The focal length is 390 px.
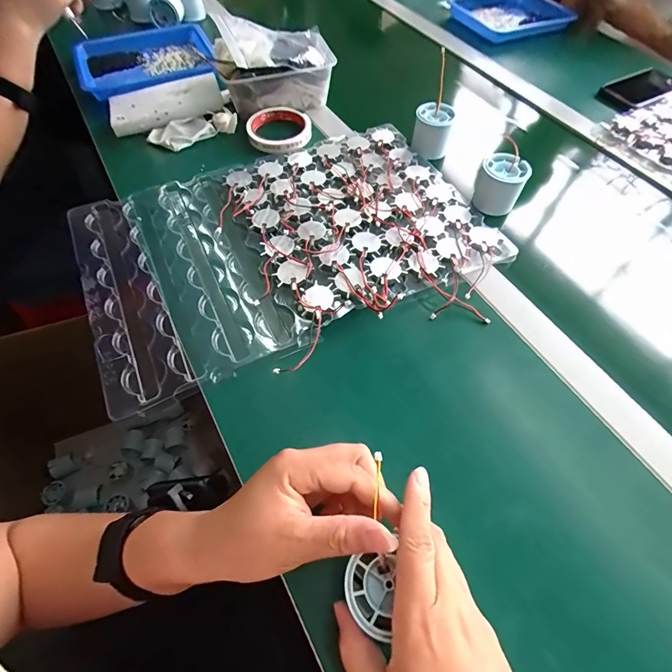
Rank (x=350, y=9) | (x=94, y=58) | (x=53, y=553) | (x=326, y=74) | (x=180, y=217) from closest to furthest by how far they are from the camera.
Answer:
(x=53, y=553) < (x=180, y=217) < (x=326, y=74) < (x=94, y=58) < (x=350, y=9)

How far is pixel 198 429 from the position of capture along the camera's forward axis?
41.11 inches

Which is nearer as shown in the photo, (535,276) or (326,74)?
(535,276)

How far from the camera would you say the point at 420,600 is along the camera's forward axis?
0.663ft

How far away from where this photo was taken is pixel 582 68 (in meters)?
0.961

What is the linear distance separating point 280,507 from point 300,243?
28.4cm

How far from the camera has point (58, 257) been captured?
778 millimetres

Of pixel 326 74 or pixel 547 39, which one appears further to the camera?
pixel 547 39

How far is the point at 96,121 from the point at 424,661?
0.704 meters

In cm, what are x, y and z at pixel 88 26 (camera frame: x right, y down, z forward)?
(-44.3, -55.4, 69.0)

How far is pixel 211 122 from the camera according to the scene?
54.9cm

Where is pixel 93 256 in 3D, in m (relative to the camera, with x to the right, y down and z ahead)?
(-0.270, -0.089, 0.429)

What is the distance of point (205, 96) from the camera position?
58.3 centimetres

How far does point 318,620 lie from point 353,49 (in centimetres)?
155.8

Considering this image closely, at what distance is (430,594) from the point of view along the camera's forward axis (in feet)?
0.669

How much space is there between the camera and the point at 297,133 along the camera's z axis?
55.4 centimetres

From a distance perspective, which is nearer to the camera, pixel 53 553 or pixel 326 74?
pixel 53 553

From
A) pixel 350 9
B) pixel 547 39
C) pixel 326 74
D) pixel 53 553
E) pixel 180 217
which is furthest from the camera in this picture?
pixel 350 9

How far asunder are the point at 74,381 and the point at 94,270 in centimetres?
59.4

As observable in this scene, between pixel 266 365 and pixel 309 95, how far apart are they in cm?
44.5

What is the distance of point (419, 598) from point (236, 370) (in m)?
0.233

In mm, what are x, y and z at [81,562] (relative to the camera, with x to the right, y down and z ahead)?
(-203, 180, 308)

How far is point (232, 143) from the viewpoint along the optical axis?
56.3cm
